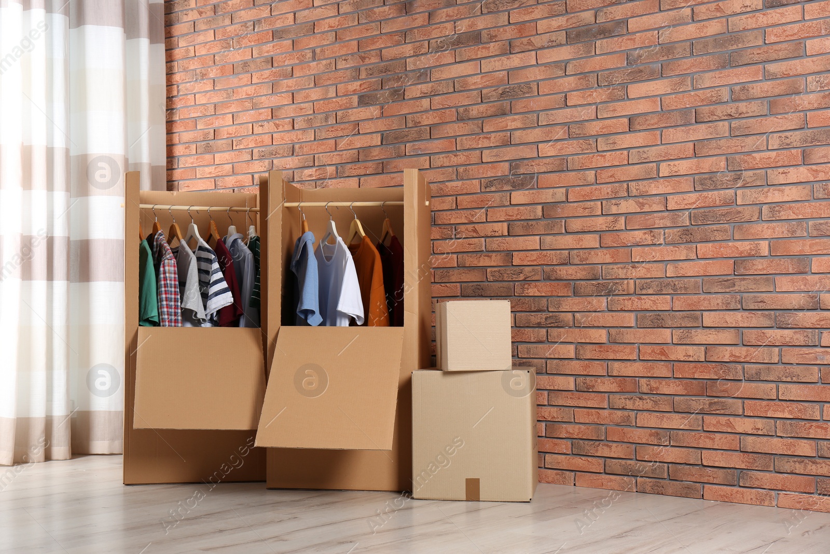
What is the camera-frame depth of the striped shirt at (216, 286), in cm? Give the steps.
Edges: (198, 239), (218, 323)
True size parallel to the image plane ≈ 38.0 cm
Size in pixels = √((218 - 198)² + (323 - 239)²) = 86 px
Focal length ≈ 730 px
Distance = focal length · true size / size in pixels = 730 · 38.0 / 86 = 322.6 cm
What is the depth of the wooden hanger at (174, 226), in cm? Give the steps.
Edges: (169, 207), (181, 241)
True size parallel to the image plane ≈ 16.8 cm
Size in pixels = √((181 - 169)² + (241 - 207)²) = 36 px
Distance = focal length · true size / size in pixels = 730 · 16.8 / 36 = 340.7 cm
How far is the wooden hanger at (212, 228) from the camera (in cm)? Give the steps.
Edges: (209, 209), (207, 242)
True size parallel to the image plane ≈ 15.2 cm
Size in pixels = √((209 - 207)² + (242 - 209)²) = 33 px
Distance = focal length · true size / size in pixels = 730 · 15.2 / 33 = 336.2 cm
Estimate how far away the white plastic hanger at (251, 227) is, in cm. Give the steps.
Edges: (250, 208), (251, 240)
True size parallel to the image plane ≈ 15.2 cm
Size in pixels = √((251 - 250)² + (240 - 208)²) = 32 px
Distance = focal length · true size / size in pixels = 730 · 15.2 / 32 = 346.8 cm
